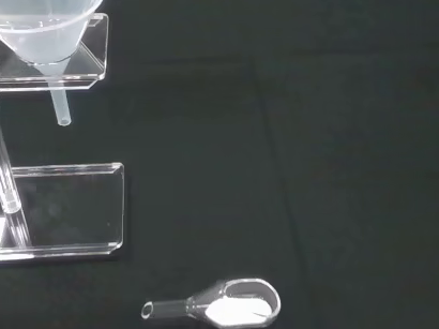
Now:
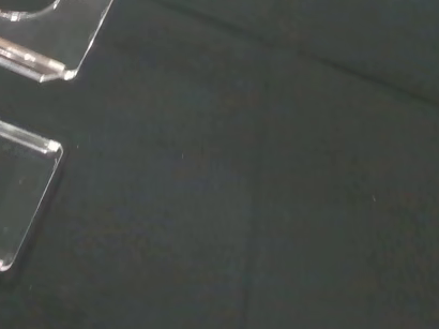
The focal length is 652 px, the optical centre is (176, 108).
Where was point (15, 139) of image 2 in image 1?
[90, 173]
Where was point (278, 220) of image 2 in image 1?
[296, 156]
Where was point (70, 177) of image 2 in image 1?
[138, 182]
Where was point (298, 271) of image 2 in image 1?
[322, 183]
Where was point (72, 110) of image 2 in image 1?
[123, 142]
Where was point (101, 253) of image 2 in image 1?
[178, 220]
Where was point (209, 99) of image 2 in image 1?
[215, 99]
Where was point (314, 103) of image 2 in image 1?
[294, 73]
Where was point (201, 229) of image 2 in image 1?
[242, 182]
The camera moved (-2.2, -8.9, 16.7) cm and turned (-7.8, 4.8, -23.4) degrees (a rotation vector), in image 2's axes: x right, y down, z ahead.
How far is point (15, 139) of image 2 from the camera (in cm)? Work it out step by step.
Match in image 1: (90, 173)
Lens distortion: small
With the camera's turn undone = (90, 173) rotated by (7.8, -4.8, 23.4) degrees = (34, 36)
Shift in y = 36 - 139 = -103 px
Pixels from centre = 36 - 108 = -72 px
Depth = (focal length * move down - pixels from centre * move ahead) / shift = (652 * (-8.9) - (-72) * 16.7) / (-103) = (-5802.8 - (-1202.4)) / (-103) = -4600.4 / (-103) = 44.7 cm
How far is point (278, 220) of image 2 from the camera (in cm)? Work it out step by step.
Match in image 1: (296, 156)
Lens distortion: small
With the camera's turn undone = (296, 156) rotated by (7.8, -4.8, 23.4) degrees = (231, 102)
Shift in y = 102 - 220 = -118 px
Pixels from centre = 102 - 108 = -6 px
Depth = (focal length * move down - pixels from centre * move ahead) / shift = (652 * (-8.9) - (-6) * 16.7) / (-118) = (-5802.8 - (-100.2)) / (-118) = -5702.6 / (-118) = 48.3 cm
